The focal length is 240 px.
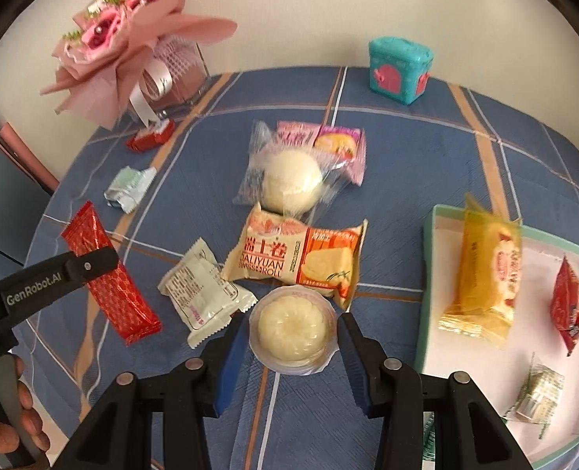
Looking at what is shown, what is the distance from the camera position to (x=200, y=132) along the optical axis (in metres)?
0.31

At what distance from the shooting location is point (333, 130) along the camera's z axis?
21.7 cm

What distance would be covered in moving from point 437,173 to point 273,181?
0.561 ft

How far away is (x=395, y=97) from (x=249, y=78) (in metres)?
0.26

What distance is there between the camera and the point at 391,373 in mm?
66

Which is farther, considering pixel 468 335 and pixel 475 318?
pixel 468 335

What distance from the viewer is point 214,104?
0.35 metres

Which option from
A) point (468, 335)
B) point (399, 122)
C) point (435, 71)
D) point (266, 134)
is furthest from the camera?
point (435, 71)

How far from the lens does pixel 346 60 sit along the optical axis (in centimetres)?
34.5

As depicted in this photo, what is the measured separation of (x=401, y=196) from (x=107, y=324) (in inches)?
13.07

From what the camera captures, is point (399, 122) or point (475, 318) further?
point (399, 122)

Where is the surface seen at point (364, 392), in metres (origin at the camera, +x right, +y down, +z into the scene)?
(0.025, 0.051, 0.065)

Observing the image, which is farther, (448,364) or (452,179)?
(452,179)

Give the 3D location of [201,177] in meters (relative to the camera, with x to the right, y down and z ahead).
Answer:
(-0.102, -0.068, 0.264)

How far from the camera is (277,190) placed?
0.619 feet

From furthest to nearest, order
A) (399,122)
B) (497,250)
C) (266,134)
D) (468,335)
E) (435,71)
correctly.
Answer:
(435,71) → (399,122) → (266,134) → (468,335) → (497,250)

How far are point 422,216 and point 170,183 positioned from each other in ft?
0.93

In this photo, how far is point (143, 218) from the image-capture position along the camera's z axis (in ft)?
0.83

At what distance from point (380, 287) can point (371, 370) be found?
0.12 m

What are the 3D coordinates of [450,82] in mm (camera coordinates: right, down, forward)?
(293, -292, 306)

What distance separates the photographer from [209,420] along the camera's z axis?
0.467 feet

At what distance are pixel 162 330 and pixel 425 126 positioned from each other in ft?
1.21

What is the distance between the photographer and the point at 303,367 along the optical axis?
10.5cm
